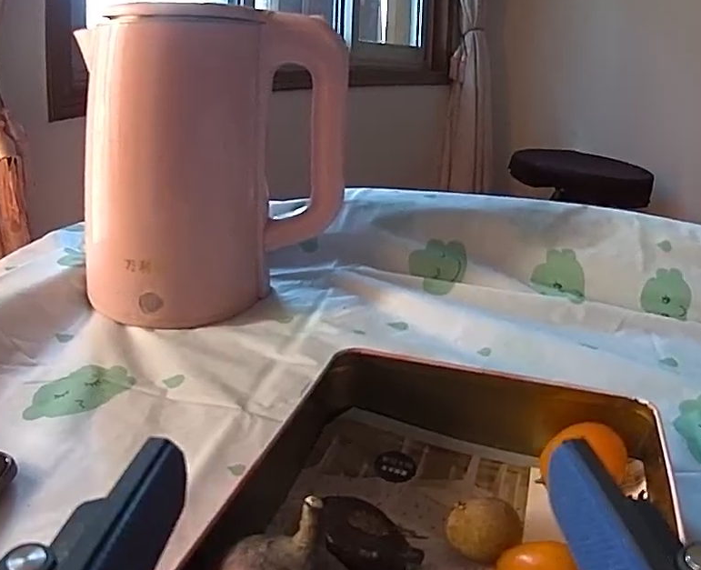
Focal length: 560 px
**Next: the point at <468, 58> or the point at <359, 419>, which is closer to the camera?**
The point at <359, 419>.

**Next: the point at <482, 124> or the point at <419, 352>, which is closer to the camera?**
The point at <419, 352>.

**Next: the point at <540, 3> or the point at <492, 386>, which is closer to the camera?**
The point at <492, 386>.

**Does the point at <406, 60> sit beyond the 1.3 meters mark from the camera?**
Yes.

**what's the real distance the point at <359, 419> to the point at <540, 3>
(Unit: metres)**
Approx. 2.58 meters.

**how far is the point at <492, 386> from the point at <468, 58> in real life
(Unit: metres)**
Approx. 2.26 meters.

